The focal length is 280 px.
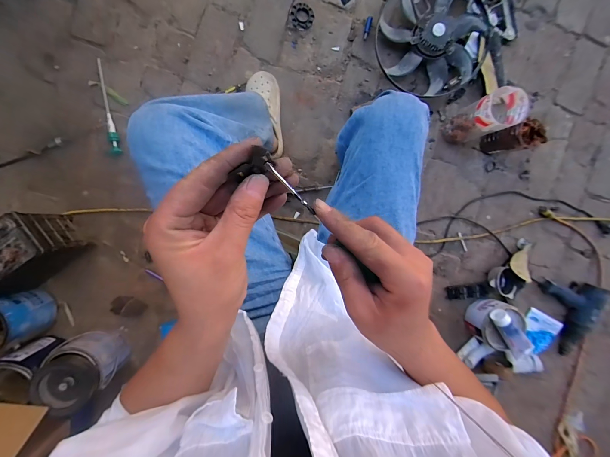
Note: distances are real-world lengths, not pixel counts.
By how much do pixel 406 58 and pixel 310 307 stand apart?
0.864 metres

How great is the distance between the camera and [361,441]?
200 mm

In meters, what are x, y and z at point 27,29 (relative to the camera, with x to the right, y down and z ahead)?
(-0.803, -0.577, 0.800)

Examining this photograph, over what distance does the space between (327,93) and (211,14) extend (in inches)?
16.36

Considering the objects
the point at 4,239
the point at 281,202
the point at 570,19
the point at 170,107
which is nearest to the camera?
the point at 281,202

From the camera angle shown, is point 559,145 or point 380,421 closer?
point 380,421

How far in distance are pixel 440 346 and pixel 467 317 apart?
85.2 centimetres

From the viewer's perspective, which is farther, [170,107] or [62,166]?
[62,166]

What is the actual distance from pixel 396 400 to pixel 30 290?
1.057 meters

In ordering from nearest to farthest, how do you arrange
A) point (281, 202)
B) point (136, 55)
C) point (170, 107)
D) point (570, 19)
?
point (281, 202) → point (170, 107) → point (136, 55) → point (570, 19)

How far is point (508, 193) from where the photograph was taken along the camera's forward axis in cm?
97.8

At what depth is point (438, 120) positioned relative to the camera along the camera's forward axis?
0.934 meters

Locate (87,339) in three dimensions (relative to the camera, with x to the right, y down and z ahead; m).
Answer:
(-0.630, 0.323, 0.803)

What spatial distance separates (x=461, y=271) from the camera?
3.179 feet

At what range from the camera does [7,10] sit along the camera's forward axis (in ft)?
2.605

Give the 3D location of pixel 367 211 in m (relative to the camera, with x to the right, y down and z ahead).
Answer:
(0.099, -0.028, 0.440)

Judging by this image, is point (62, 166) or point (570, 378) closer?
point (62, 166)

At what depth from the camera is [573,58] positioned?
3.102ft

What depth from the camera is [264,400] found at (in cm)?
23.0

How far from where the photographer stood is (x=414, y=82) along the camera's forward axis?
91.4 centimetres

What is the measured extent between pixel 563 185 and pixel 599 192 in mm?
132

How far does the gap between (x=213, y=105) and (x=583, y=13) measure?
49.42 inches

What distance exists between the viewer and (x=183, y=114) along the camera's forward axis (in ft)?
1.451
